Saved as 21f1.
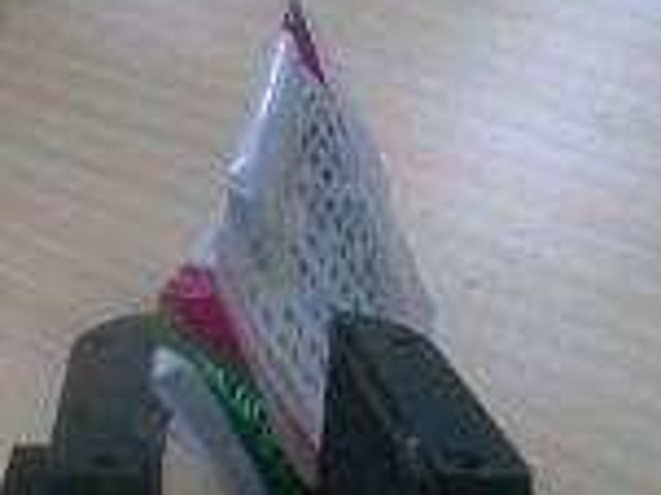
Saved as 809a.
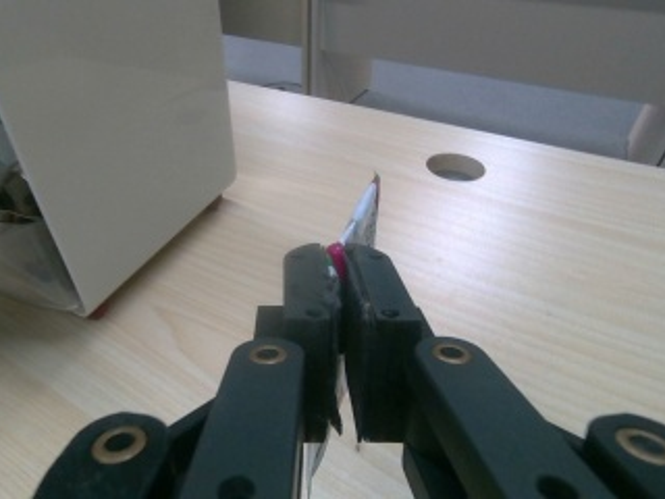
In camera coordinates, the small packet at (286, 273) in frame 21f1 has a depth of 4.2 inches.
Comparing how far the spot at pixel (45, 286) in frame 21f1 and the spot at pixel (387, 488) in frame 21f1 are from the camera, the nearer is the spot at pixel (387, 488) in frame 21f1.
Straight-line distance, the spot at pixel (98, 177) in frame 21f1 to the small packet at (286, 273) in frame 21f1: 3.8 inches.
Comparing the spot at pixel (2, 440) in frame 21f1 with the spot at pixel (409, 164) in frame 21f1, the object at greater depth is the spot at pixel (409, 164) in frame 21f1.
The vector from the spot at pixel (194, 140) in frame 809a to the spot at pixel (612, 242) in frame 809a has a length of 11.4 inches.
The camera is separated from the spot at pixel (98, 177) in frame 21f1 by 7.6 inches.
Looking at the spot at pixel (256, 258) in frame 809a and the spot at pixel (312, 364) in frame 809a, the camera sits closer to the spot at pixel (312, 364) in frame 809a.
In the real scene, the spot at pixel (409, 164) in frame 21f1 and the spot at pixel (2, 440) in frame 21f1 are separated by 4.1 inches, point to point.
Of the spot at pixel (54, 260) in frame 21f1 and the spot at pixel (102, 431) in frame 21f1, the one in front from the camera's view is the spot at pixel (102, 431) in frame 21f1.
